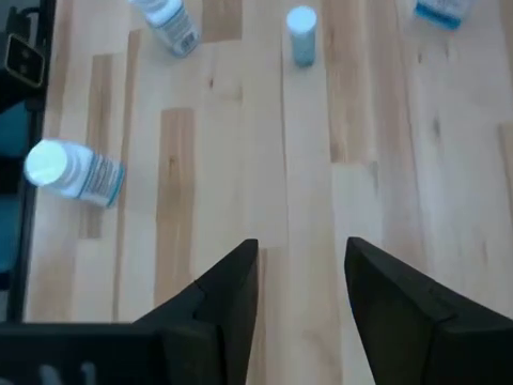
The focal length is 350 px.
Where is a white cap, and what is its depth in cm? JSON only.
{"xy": [298, 20], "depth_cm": 30.3}
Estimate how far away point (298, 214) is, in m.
0.33
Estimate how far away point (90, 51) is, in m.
0.40
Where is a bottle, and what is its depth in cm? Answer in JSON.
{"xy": [65, 169], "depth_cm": 28.6}
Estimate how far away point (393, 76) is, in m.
0.34
